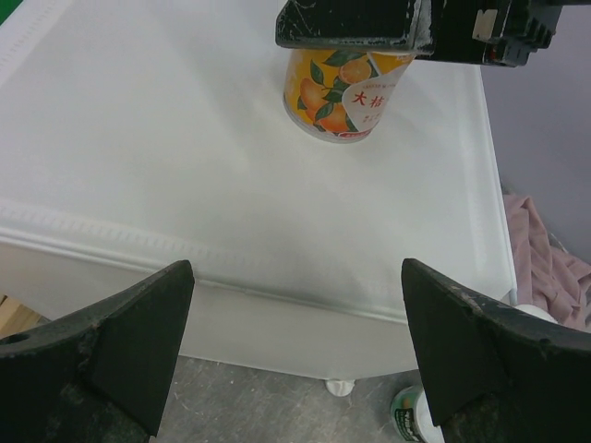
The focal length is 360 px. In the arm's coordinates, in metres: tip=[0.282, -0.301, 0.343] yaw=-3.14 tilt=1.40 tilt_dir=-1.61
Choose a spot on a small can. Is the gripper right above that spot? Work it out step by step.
Small can: pixel (337, 92)
Where the gripper would land: (286, 283)
Error right in the image ≈ 0.021 m
Error up in the image ≈ 0.097 m
Image right, in the arm's axes = (cos(yaw), sin(yaw)) = (cos(-3.14), sin(-3.14)) = (-1.000, -0.002)
Image up, in the arm's axes = (-sin(yaw), cos(yaw)) = (0.002, -1.000)
Move = error right · image right + error up · image up = 0.021 · (-1.000, -0.002) + 0.097 · (0.002, -1.000) = (-0.021, -0.097) m
New position = tip + move = (0.282, -0.301) + (-0.021, -0.097) = (0.261, -0.398) m
Length of the move = √((-0.021)² + (-0.097)²) = 0.099 m
Lined up (within 0.02 m)? 0.099 ≥ 0.02, so no
